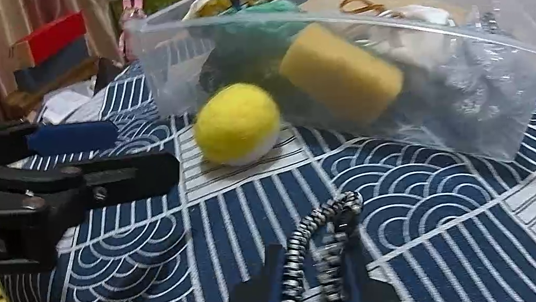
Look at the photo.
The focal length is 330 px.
To pick up the yellow felt ball, how wide is it across? I need it in m.
Answer:
approx. 0.047 m
